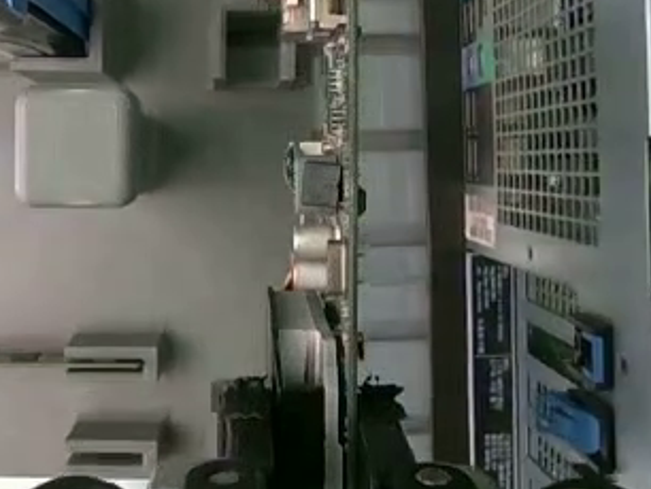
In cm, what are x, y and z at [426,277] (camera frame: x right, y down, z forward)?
(4.1, 1.3, 34.8)

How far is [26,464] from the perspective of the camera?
33.8 cm

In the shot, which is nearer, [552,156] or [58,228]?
[552,156]

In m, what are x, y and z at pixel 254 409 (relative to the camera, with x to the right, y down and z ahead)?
(-0.012, 0.028, 0.144)

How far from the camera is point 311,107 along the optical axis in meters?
0.335

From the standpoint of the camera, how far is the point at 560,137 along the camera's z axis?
0.237m

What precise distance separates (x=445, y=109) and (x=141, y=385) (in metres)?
0.164

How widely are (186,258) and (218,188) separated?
0.031m

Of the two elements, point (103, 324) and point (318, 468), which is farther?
point (103, 324)

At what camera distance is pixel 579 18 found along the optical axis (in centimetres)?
21.6

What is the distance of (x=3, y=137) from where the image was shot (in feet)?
1.065

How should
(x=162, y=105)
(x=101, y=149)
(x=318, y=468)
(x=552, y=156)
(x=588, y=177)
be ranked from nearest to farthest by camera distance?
(x=318, y=468) < (x=101, y=149) < (x=588, y=177) < (x=552, y=156) < (x=162, y=105)

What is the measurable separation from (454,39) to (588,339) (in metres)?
0.155

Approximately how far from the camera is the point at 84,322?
0.335 m

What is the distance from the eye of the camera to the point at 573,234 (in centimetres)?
23.0

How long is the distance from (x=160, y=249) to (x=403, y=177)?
0.103m

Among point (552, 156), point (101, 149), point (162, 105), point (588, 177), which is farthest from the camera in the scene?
point (162, 105)

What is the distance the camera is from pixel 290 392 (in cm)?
14.9

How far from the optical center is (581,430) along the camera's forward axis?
0.223 metres

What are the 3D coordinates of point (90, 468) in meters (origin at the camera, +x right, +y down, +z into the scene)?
(-0.089, 0.084, 0.318)

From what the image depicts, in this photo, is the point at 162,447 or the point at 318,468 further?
the point at 162,447

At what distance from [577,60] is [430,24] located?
11.7 cm

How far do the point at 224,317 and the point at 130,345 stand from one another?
0.041 metres
